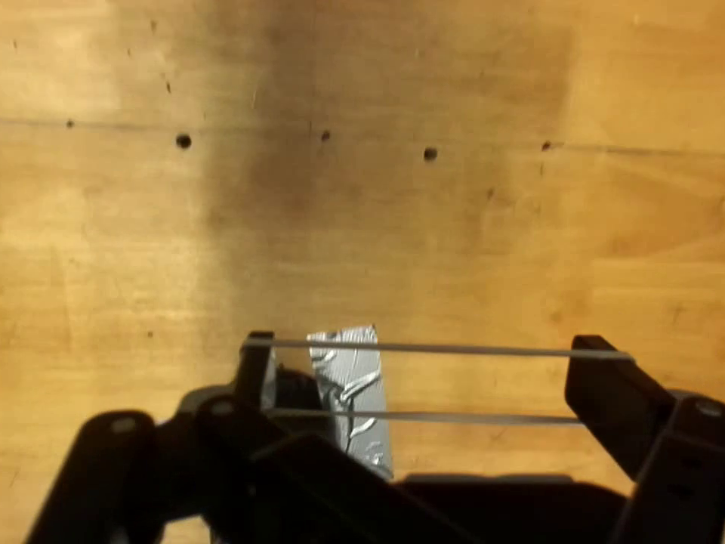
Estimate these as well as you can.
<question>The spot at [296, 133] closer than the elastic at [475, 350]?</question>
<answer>Yep.</answer>
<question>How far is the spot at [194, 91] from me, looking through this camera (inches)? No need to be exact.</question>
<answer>It's roughly 13 in from the lens.</answer>
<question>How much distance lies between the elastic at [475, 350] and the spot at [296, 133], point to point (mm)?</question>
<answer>Just about 196 mm.</answer>
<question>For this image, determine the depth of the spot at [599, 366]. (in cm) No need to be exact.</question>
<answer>Looks like 15 cm.</answer>
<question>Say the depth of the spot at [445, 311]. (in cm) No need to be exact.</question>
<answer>It's roughly 40 cm from the lens.</answer>
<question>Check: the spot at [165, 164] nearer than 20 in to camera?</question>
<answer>Yep.</answer>
